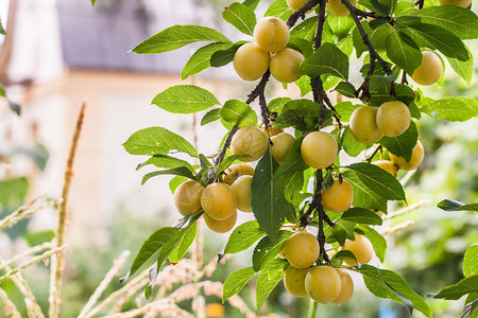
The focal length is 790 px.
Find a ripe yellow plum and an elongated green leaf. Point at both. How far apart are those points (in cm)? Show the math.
Ripe yellow plum: pixel (251, 62), depth ≈ 60.9 cm
Elongated green leaf: pixel (178, 38), depth ≈ 64.2 cm
Gap across the image ≈ 6.3 cm
Depth gap = 64.2 − 60.9 = 3.3 cm
Straight-line distance = √(gap across the image² + depth gap²) = √(6.3² + 3.3²) = 7.1 cm
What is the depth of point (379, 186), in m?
0.643
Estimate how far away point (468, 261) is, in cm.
69.5
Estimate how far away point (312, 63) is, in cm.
58.9
